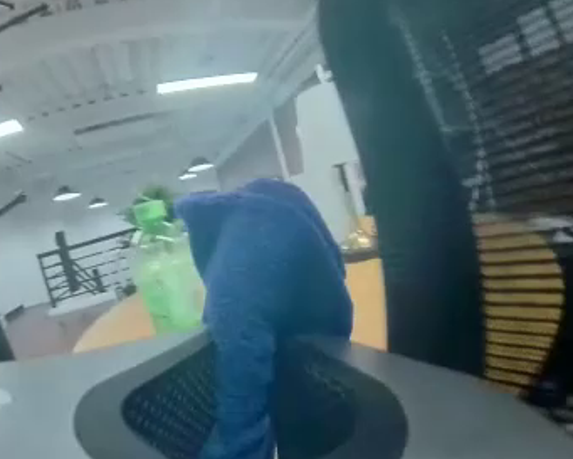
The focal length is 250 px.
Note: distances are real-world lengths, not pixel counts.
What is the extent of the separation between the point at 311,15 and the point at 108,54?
232.1cm

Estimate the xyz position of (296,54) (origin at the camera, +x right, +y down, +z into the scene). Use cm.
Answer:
(19.6, -229.9, 291.0)

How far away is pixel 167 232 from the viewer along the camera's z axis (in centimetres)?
23.4

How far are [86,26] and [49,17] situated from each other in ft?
1.25

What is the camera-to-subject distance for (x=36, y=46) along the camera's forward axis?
1.16 m

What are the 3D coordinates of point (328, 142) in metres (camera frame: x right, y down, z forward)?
(0.088, -0.176, 0.498)

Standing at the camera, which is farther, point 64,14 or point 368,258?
point 64,14

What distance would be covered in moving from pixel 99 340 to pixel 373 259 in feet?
1.96

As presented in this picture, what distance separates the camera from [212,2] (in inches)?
70.01

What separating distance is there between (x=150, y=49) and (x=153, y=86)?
3.097ft

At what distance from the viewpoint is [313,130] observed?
0.51m

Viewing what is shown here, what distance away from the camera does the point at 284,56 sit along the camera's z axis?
2.88 meters

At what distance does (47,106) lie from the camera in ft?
7.63

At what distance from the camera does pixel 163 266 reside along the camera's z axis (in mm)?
224

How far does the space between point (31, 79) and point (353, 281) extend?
3.70m

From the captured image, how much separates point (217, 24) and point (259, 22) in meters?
0.45

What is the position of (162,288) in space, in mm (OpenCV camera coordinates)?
(-117, 59, 223)

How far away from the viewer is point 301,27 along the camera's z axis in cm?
230.8

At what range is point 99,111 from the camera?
3075 millimetres
